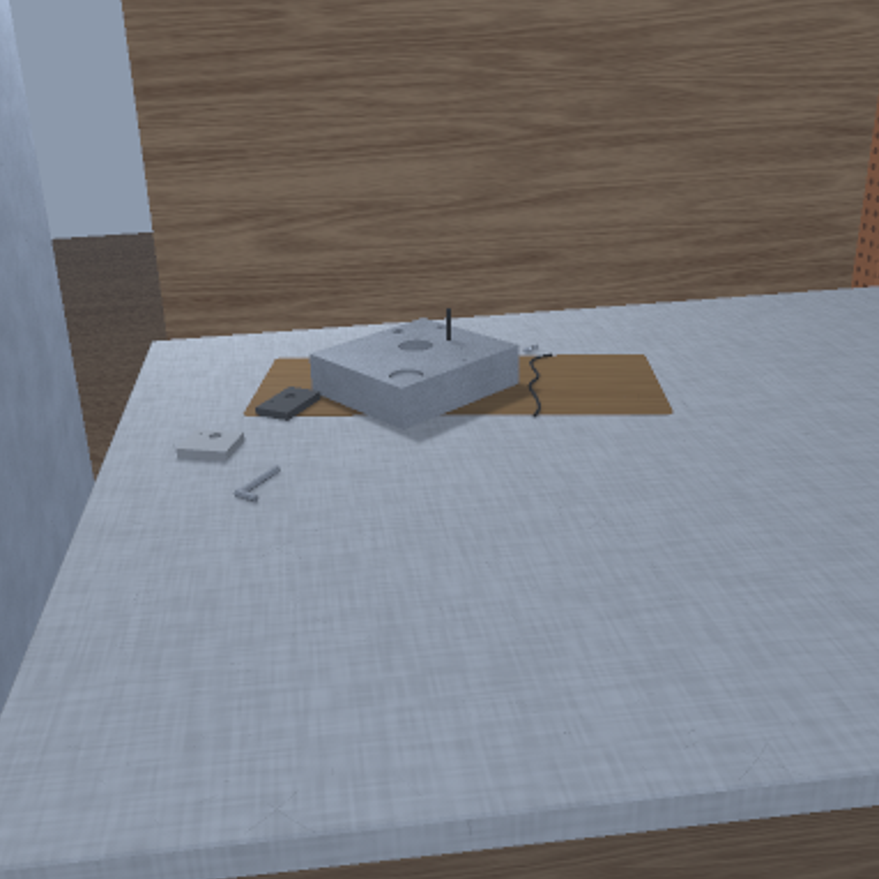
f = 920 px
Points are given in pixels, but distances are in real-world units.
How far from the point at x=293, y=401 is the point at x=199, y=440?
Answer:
About 14.8 cm.
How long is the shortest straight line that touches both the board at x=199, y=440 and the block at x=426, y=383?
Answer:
About 14.9 cm.
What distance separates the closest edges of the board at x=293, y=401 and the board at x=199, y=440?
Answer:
About 6.8 cm.
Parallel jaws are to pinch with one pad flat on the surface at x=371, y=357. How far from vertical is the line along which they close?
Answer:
About 0 degrees.
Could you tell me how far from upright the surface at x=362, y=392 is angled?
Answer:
About 0 degrees.
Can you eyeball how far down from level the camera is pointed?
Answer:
About 25 degrees.
